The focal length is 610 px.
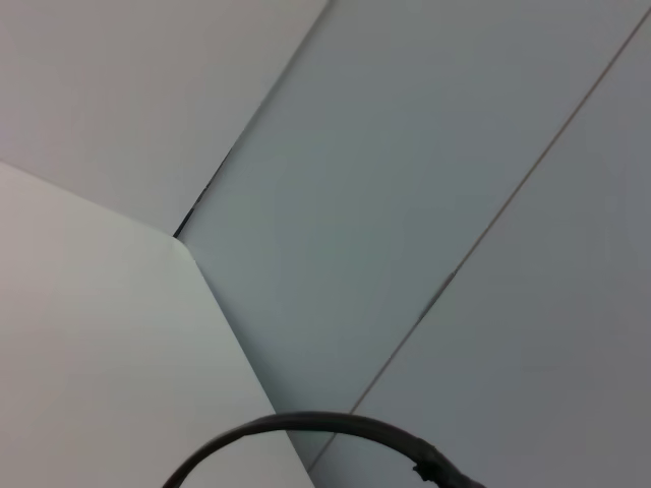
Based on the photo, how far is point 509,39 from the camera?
0.527 meters

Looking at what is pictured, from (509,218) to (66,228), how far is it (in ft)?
1.404

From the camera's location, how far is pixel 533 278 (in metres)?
0.446

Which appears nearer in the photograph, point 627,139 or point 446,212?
point 627,139

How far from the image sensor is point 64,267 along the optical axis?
1.802 ft

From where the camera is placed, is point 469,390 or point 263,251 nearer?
point 469,390

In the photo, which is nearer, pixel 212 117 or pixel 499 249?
pixel 499 249

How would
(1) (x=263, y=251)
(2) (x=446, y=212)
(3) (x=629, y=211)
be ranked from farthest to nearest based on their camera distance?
(1) (x=263, y=251), (2) (x=446, y=212), (3) (x=629, y=211)

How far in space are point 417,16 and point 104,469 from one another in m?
0.490

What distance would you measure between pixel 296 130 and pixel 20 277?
334mm

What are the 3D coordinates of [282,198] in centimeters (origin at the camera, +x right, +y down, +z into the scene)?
(-5.6, -5.2, 68.3)

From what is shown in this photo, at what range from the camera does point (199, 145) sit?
0.757m

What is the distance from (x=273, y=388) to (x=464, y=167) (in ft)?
0.915

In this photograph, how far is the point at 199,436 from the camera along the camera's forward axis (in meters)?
0.454

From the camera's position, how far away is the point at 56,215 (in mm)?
633

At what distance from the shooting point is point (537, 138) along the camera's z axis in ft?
1.569

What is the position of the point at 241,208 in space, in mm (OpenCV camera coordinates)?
(-108, -44, 732)

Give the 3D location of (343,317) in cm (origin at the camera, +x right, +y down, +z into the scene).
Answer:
(1.0, 6.7, 56.6)

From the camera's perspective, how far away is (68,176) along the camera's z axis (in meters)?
0.704

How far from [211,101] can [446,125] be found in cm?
31.5

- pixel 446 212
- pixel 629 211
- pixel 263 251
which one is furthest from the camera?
pixel 263 251

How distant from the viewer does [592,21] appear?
1.556 feet

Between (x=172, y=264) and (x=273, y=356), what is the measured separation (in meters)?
0.180
